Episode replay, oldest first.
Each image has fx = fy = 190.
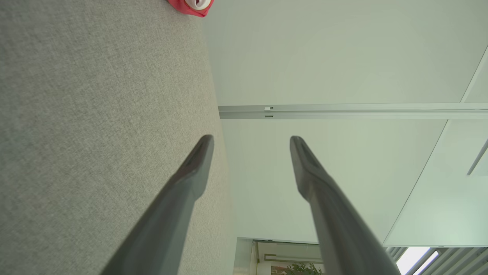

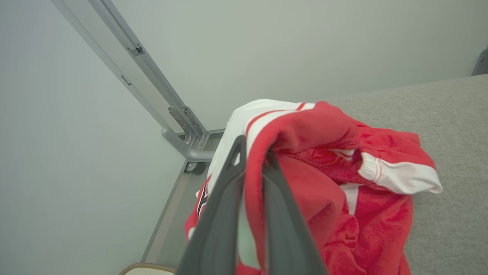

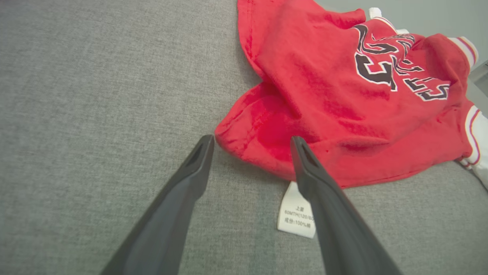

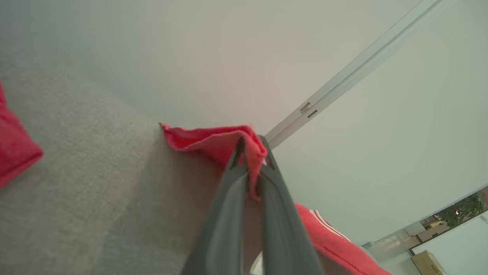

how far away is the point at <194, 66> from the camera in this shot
46.6 cm from the camera.
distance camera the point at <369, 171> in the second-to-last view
15.1 cm or so.
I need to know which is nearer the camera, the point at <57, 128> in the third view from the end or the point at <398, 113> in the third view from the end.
The point at <398, 113> in the third view from the end is closer.
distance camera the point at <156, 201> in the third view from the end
I'd estimate 63.5 cm.
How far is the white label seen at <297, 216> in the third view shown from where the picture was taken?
The camera is 12.3 cm from the white label seen at <297, 216> in the third view shown.
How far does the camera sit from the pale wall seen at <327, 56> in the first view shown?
That's 65.3 cm.
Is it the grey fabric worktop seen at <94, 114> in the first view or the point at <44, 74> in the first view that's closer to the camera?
Pretty sure it's the point at <44, 74> in the first view.
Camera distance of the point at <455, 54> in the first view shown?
Around 57.9 cm.
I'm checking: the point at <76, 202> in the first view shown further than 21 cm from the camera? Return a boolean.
false
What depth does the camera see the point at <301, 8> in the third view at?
I'd estimate 18.4 cm.
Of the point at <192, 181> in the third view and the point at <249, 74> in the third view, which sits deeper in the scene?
The point at <249, 74> in the third view is more distant.
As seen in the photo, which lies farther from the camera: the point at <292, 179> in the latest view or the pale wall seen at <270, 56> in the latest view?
My answer is the point at <292, 179> in the latest view.
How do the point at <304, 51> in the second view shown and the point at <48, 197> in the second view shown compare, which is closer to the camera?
The closer one is the point at <48, 197> in the second view shown.
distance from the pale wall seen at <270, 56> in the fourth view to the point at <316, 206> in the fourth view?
They're about 67.0 cm apart.
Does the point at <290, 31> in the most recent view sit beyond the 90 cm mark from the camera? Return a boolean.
false
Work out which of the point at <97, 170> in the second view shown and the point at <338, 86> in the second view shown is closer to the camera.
The point at <97, 170> in the second view shown.
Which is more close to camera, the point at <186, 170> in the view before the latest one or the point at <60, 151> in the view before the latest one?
The closer one is the point at <186, 170> in the view before the latest one.
